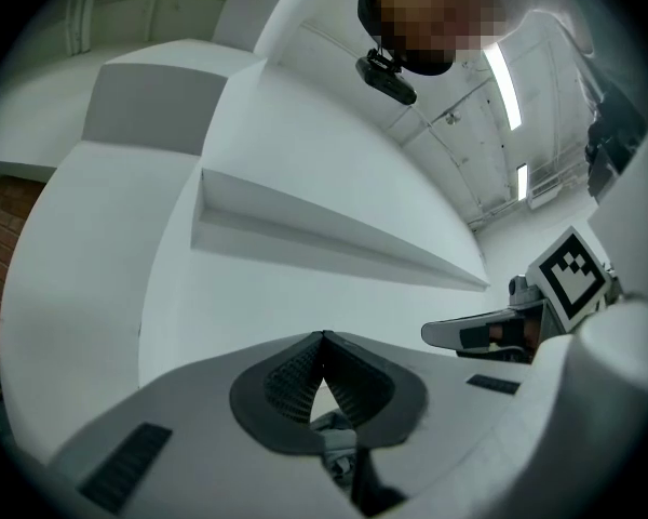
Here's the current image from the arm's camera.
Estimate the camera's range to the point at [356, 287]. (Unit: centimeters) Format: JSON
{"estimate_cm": 64.9}

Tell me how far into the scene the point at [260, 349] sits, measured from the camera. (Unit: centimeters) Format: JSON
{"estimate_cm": 7.9}

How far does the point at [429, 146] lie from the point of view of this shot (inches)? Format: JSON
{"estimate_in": 63.9}

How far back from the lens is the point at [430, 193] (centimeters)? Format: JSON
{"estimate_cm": 149.4}

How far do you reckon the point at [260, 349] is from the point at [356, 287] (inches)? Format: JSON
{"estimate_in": 23.5}

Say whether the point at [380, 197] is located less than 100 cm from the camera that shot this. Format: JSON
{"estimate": true}

